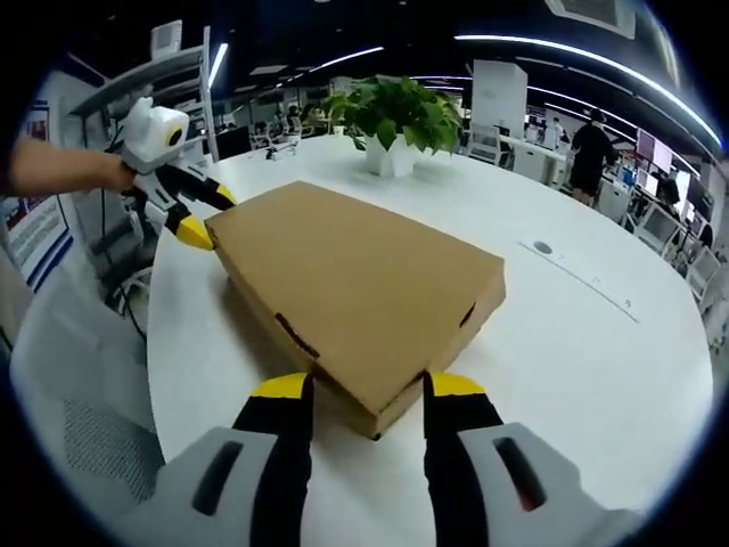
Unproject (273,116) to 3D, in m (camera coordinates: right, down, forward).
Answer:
(-2.539, -4.244, 5.351)

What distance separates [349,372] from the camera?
0.335 ft

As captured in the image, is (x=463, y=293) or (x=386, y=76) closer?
(x=463, y=293)

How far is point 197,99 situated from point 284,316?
3849 millimetres

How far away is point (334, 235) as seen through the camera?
0.190 meters

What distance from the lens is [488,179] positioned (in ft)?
2.194

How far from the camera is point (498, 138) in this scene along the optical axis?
241.3 centimetres

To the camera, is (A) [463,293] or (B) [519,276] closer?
(A) [463,293]

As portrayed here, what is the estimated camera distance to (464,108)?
441.6 centimetres

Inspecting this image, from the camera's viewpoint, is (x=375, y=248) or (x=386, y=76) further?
(x=386, y=76)

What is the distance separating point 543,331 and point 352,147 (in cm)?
113.6

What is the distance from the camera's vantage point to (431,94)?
47.8cm

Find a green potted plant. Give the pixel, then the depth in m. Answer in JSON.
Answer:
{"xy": [393, 114], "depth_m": 0.491}

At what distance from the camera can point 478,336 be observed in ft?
0.723

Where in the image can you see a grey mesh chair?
(80,433)

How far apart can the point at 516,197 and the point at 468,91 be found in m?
5.809

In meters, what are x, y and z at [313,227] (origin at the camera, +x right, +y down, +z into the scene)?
(-0.045, -0.037, 0.203)

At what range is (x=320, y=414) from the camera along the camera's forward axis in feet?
0.544

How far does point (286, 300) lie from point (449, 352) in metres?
0.099
